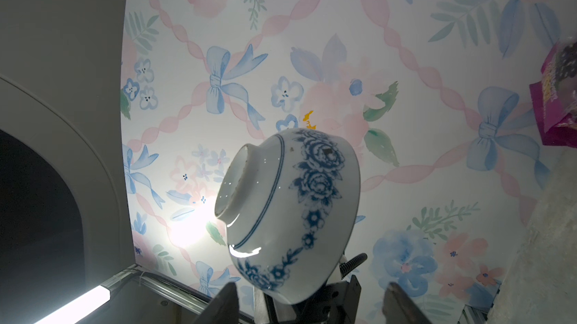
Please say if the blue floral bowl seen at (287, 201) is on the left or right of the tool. left
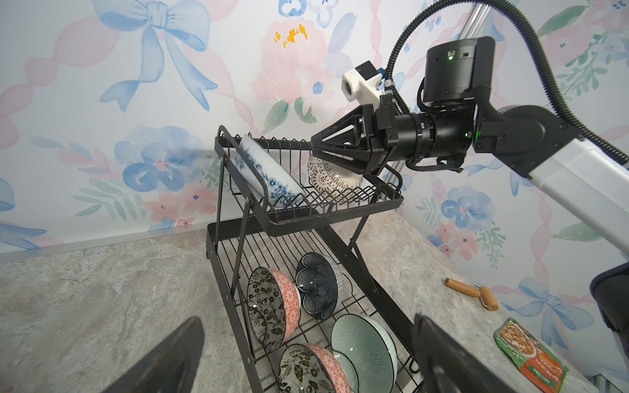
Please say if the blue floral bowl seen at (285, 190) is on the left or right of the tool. left
